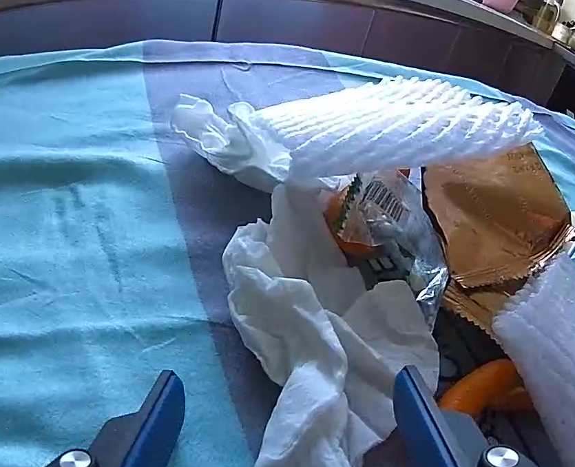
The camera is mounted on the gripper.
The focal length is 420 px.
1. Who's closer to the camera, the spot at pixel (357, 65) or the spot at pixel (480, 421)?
The spot at pixel (480, 421).
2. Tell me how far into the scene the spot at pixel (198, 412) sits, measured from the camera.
Approximately 12.1 cm.
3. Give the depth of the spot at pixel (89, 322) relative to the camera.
Approximately 13.4 cm.
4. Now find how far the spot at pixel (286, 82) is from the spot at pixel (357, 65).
Approximately 10.8 cm.
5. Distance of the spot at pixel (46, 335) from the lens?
Approximately 12.5 cm.
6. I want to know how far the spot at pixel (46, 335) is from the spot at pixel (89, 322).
Approximately 1.6 cm.
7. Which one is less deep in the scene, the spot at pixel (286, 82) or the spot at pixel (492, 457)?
The spot at pixel (492, 457).
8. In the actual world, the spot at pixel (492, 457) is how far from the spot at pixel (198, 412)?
Approximately 8.7 cm.
